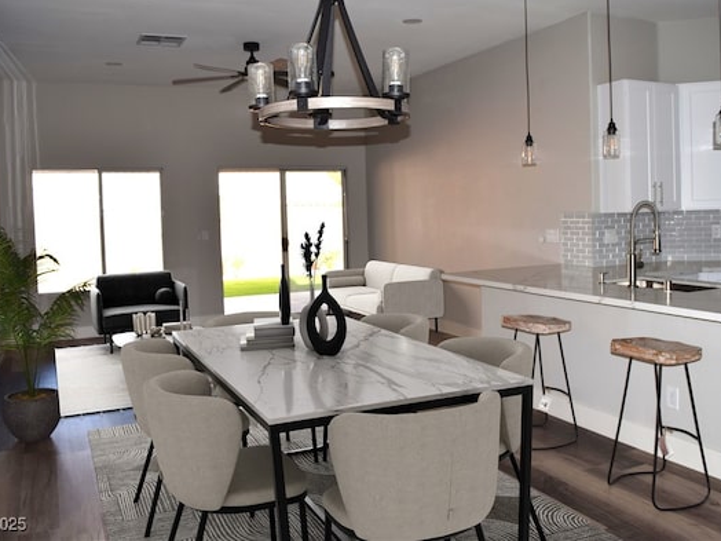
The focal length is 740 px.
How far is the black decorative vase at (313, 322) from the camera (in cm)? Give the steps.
Opposite edges: (324, 274), (324, 356)
True size ≈ 37.5 cm
Size in pixels = 356 − 274 = 82 px
Depth = focal length × true size ÷ size in pixels = 740 × 37.5 ÷ 82 = 338.4 cm
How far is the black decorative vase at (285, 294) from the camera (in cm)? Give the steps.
Opposite edges: (285, 264), (285, 325)
True size ≈ 31.9 cm
Size in pixels = 325 − 264 = 61 px
Depth = focal length × true size ÷ size in pixels = 740 × 31.9 ÷ 61 = 387.0 cm
